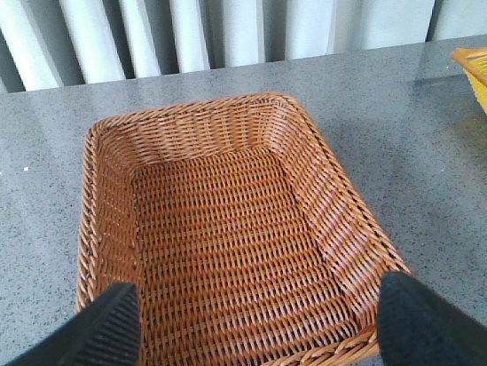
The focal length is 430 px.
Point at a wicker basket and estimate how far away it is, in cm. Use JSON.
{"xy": [222, 206], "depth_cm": 46.2}
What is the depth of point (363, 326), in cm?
35.4
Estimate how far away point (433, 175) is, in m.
0.52
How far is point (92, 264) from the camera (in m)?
0.34
